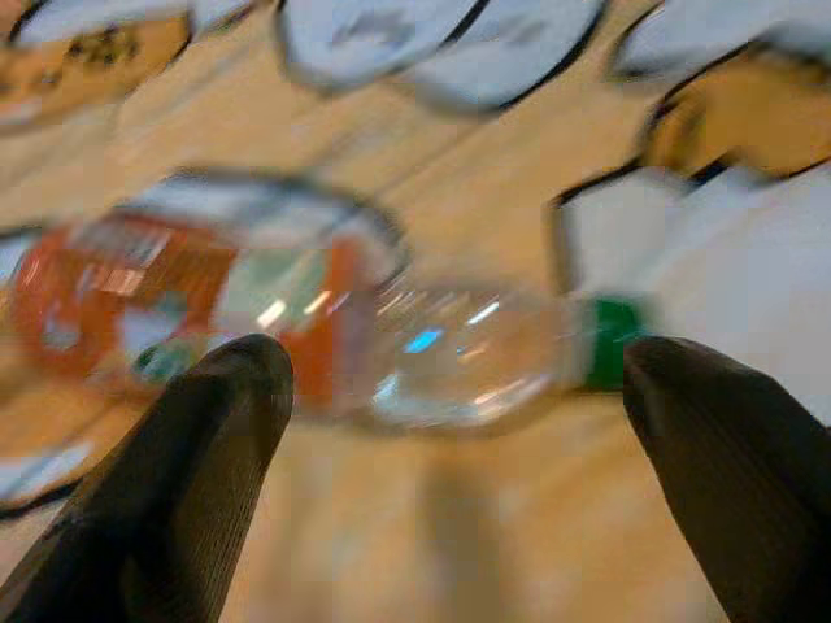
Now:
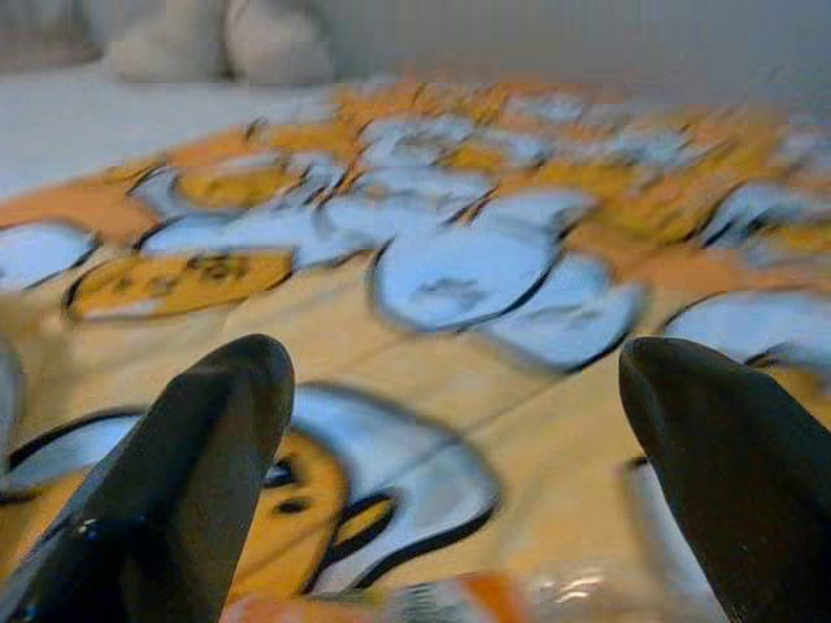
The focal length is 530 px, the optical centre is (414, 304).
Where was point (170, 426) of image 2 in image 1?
on the gripper
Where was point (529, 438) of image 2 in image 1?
[446, 191]
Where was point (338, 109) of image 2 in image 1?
out of view
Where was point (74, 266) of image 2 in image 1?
out of view
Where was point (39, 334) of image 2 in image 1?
out of view
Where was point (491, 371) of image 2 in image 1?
[411, 120]
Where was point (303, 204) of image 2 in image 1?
out of view
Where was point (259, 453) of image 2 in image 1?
on the gripper
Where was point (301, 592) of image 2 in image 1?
hidden
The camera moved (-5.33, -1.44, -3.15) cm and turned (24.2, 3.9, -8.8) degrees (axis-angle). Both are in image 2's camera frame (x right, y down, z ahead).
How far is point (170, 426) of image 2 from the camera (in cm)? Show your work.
In image 1: it moves with the camera, so can't triangulate
Depth: about 6.7 cm
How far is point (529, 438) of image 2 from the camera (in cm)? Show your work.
In image 1: (446, 191)
Lens distortion: small
Without the rotation = (446, 191) rotated by (-24.2, -3.9, 8.8) degrees = (409, 421)
Shift in x = 409 - 529 = -120 px
Pixels from centre = 409 - 414 = -5 px
Depth = (focal length * move right - pixels from centre * move ahead) / shift = (530 * (-5.33) - (-5) * (-3.15)) / (-120) = (-2824.9 - 15.75) / (-120) = -2840.65 / (-120) = 23.7 cm
